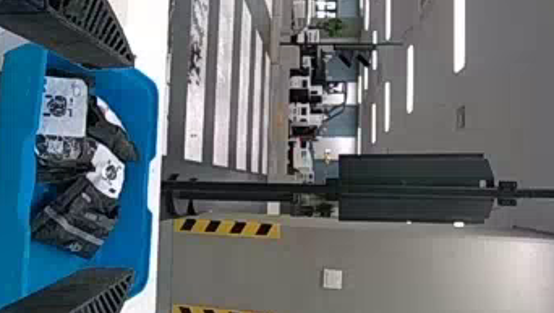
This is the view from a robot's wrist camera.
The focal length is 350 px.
The scene depth at the spot at pixel (177, 143) is 264 cm.
Of the spot at pixel (452, 115) and the spot at pixel (201, 271), the more distant from the viewpoint is the spot at pixel (452, 115).
Along the camera's viewing axis, the spot at pixel (170, 143) is 253 cm out.
The spot at pixel (170, 143) and the spot at pixel (201, 271) sit about 95 cm from each other.
The vector from the spot at pixel (452, 115) to the spot at pixel (187, 304) has a length of 392 cm.
Measured from the camera, the spot at pixel (187, 304) is 249 cm away.
